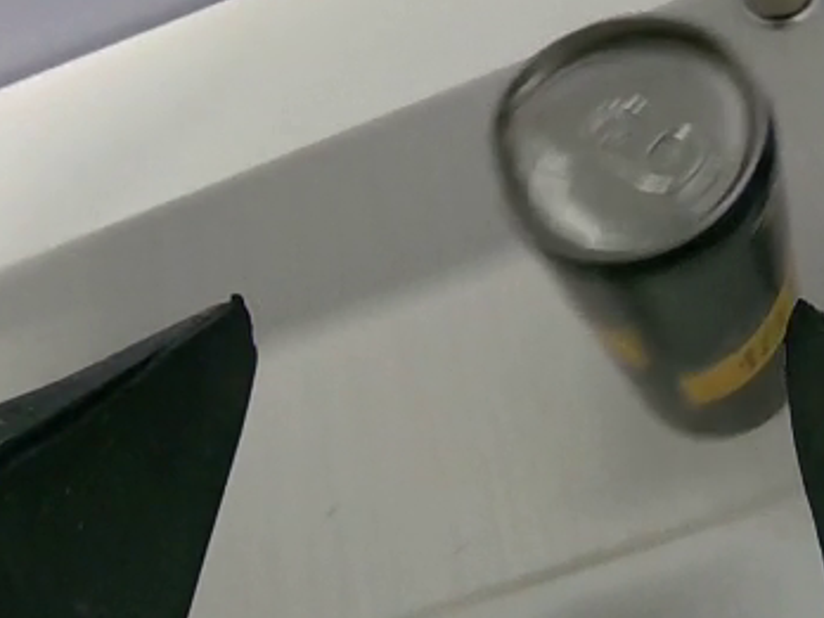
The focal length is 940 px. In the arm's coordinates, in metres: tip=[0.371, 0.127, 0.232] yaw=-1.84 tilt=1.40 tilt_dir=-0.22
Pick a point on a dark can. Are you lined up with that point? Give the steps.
Dark can: at (635, 147)
Going straight down, the gripper lands at: (690, 527)
Offset right in the picture ≈ 0.018 m, ignoring height (the point only appears left of the landing spot because of the viewpoint)
Offset up in the picture ≈ 0.043 m
Picture right, in the arm's axes = (cos(yaw), sin(yaw)) = (cos(-1.84), sin(-1.84)) = (-0.266, -0.964)
Picture up, in the arm's axes = (-sin(yaw), cos(yaw)) = (0.964, -0.266)
Move = offset right · picture right + offset up · picture up = 0.018 · (-0.266, -0.964) + 0.043 · (0.964, -0.266) = (0.037, -0.029) m
Goal = tip + move = (0.371, 0.127) + (0.037, -0.029) = (0.408, 0.098) m
Distance to move = √(0.037² + (-0.029)²) = 0.047 m
Lined up (within 0.02 m)? 0.047 ≥ 0.02, so no
